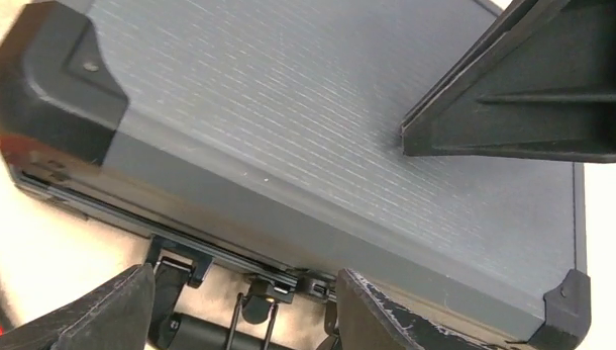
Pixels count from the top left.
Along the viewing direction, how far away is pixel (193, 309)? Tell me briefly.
In camera coordinates, pixel (193, 309) has a depth of 26.8 centimeters.
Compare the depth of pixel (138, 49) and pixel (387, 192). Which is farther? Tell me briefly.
Between pixel (387, 192) and pixel (138, 49), the one that lies farther from the camera is pixel (387, 192).
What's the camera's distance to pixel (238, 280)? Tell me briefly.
From the viewpoint of this photo, pixel (238, 280) is 28.6 centimeters away.
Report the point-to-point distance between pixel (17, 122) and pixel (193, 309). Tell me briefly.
The straight-line distance between pixel (17, 122) and pixel (193, 309) is 16.7 centimeters.
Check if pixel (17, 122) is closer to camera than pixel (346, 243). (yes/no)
Yes
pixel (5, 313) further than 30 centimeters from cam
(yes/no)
No
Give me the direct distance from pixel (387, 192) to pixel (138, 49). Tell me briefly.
The segment joining pixel (387, 192) and pixel (138, 49) has a length of 13.2 centimeters.
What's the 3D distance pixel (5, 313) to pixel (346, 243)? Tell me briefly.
The estimated distance from pixel (346, 243) to pixel (5, 313) is 18.8 centimeters.
